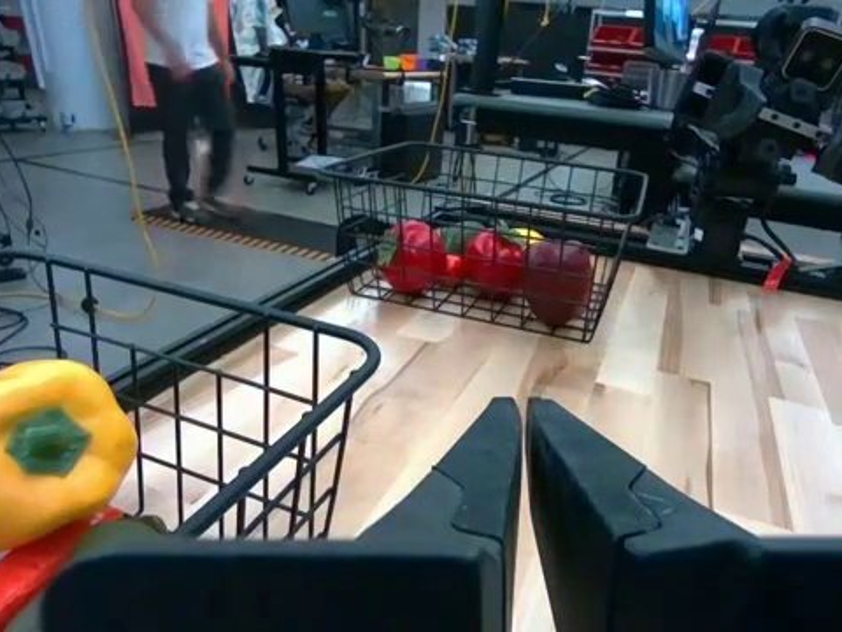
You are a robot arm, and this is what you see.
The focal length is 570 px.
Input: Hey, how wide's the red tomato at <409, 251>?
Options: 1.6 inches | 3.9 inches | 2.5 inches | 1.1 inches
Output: 2.5 inches
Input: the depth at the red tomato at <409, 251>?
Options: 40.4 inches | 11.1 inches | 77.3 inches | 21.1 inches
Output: 21.1 inches
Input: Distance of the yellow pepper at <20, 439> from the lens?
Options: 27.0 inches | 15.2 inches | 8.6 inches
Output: 8.6 inches
